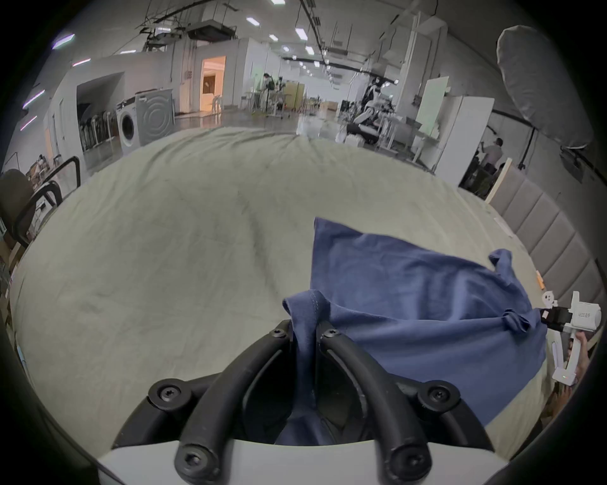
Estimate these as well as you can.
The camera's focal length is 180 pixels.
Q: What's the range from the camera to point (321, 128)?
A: Estimated at 12.7 feet.
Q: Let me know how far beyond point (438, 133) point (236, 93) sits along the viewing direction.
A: Around 6.8 feet deeper.
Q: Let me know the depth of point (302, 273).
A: The depth is 0.6 feet.
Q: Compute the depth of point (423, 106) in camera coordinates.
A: Roughly 8.7 feet from the viewpoint.
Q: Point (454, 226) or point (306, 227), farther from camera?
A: point (454, 226)
